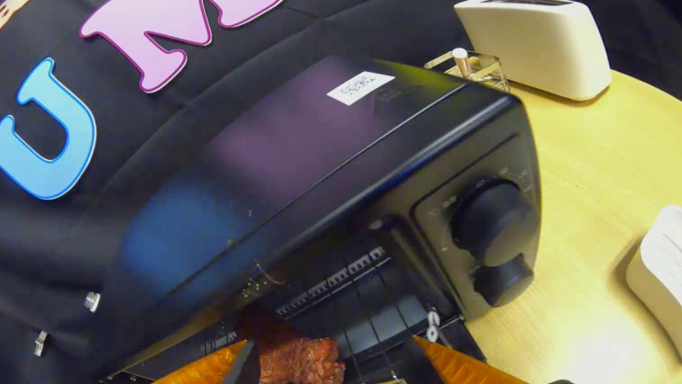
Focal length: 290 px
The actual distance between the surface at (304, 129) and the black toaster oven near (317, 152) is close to 3.1 cm.
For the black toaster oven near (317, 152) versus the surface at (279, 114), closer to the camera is the black toaster oven near (317, 152).
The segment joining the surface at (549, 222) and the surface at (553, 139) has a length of 13.4 cm.
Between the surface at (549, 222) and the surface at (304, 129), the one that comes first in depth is the surface at (304, 129).
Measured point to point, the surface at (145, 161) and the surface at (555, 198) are 67.5 cm apart.
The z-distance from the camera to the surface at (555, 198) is 23.2 cm.
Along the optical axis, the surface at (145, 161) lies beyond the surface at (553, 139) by 23.0 cm.
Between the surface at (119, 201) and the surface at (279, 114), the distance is 55.5 cm.
